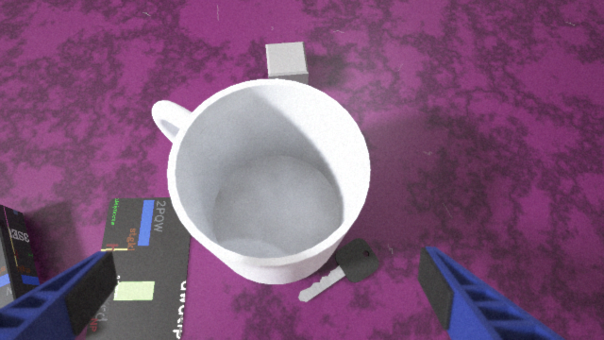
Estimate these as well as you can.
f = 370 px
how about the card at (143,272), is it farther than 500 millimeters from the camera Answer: No
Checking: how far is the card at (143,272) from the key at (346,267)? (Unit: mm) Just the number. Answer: 124
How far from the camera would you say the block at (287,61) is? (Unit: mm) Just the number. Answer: 252
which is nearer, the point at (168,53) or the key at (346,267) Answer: key at (346,267)
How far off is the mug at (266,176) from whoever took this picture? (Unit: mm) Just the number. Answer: 245
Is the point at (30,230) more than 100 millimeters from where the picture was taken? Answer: Yes
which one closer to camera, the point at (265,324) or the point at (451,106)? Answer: point at (265,324)
